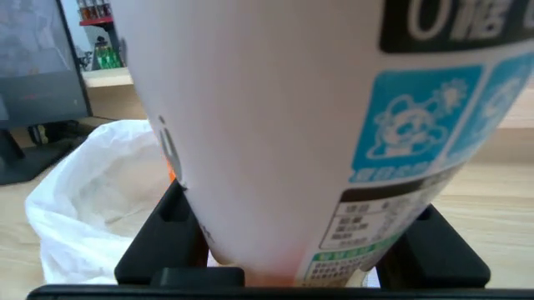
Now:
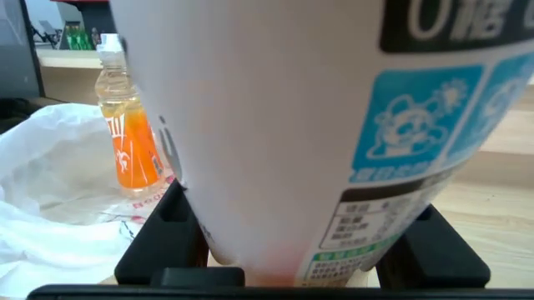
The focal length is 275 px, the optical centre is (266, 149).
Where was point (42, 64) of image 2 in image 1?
[89, 85]
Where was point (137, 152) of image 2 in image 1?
hidden
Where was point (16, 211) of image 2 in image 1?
[89, 228]
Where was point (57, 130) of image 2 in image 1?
[112, 147]
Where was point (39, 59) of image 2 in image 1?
[85, 81]
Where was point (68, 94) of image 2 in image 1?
[112, 111]
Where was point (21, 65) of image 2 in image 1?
[70, 89]
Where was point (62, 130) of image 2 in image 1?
[117, 147]
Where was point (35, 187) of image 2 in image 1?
[99, 203]
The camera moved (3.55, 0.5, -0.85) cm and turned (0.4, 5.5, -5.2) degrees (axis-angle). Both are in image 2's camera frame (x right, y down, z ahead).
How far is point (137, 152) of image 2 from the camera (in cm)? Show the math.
Match in image 1: hidden, so can't triangulate
Depth ≈ 39.8 cm
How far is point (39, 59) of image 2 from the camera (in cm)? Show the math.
Match in image 1: (85, 81)
Lens distortion: small
Without the rotation = (85, 81) rotated by (-0.4, -5.5, 5.2) degrees = (53, 60)
Shift in x = 53 - 39 = 14 px
Pixels from centre = 53 - 266 = -213 px
Depth = (focal length * move right - pixels from centre * move ahead) / shift = (275 * 3.55 - (-213) * (-0.85)) / 14 = (976.25 - 181.05) / 14 = 795.2 / 14 = 56.8 cm
